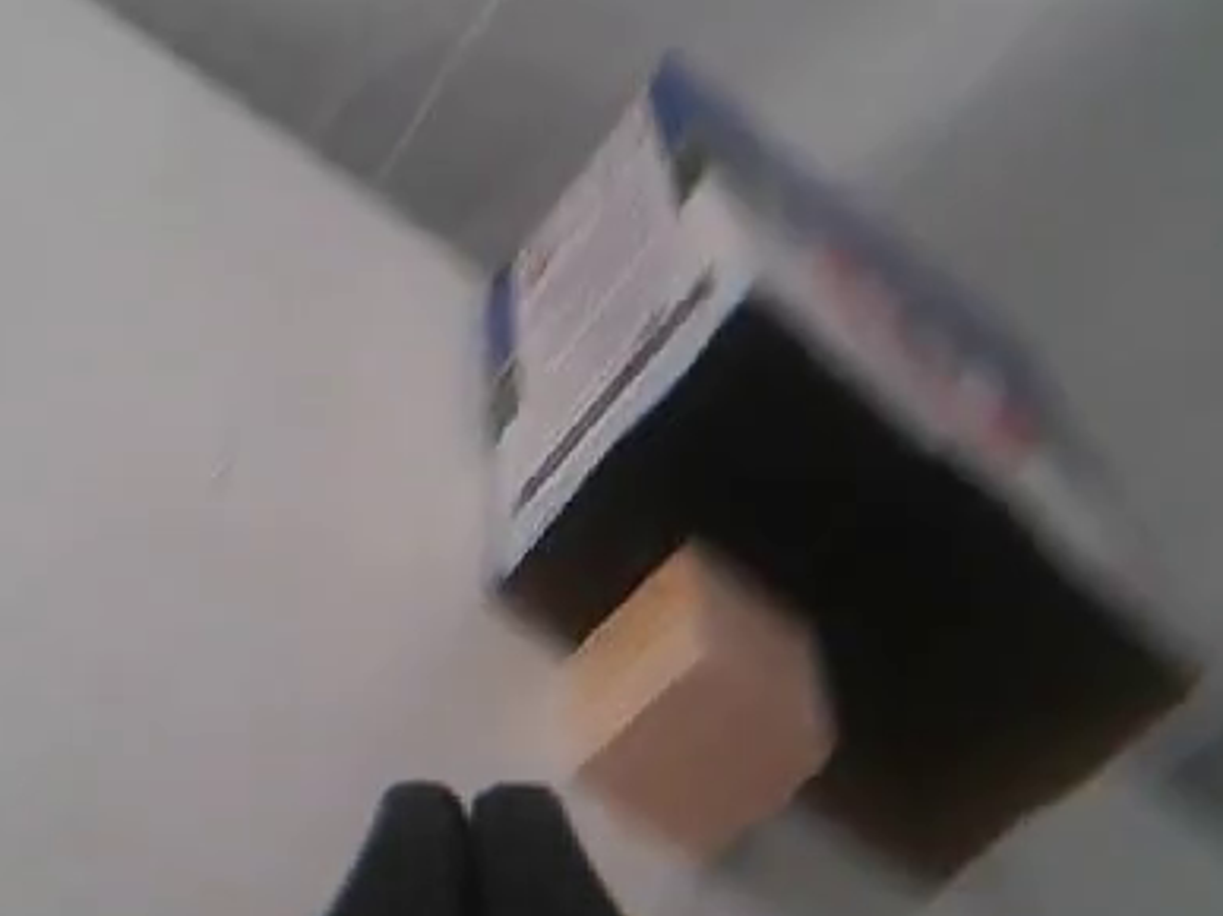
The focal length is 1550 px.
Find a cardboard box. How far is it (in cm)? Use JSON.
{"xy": [728, 364], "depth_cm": 51.2}
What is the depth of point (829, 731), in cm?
50.9
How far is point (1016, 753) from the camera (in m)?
0.595
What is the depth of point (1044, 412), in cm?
70.4
